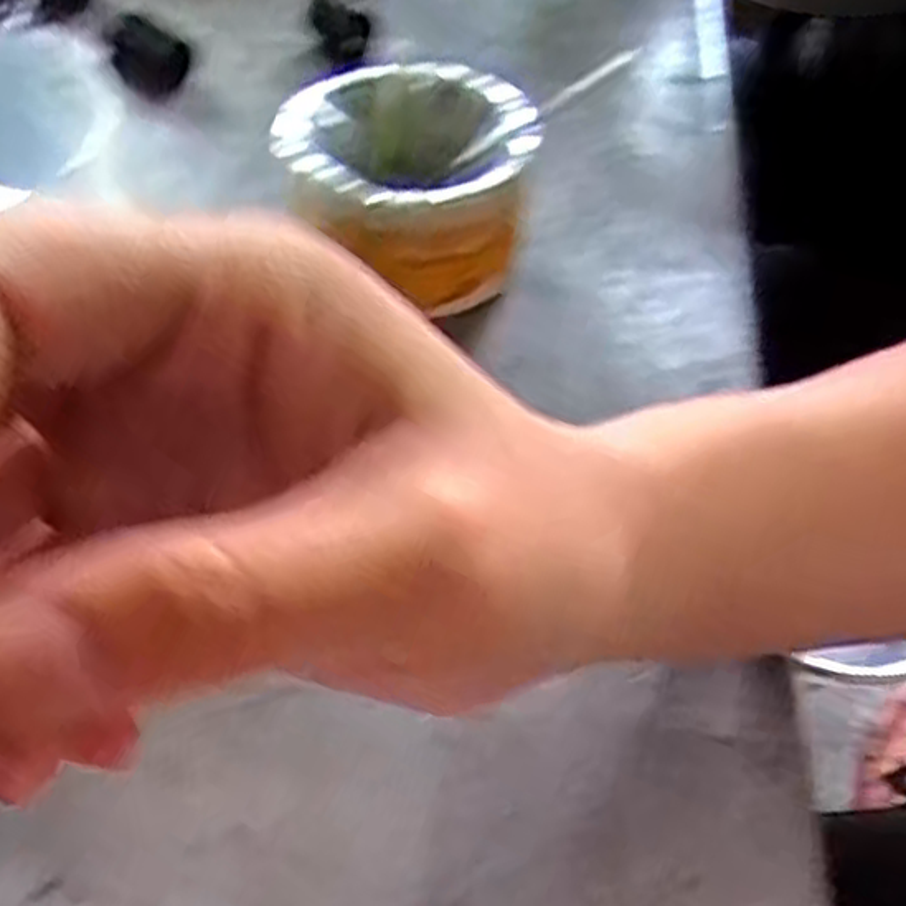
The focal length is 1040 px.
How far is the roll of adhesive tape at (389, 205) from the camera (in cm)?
37.1
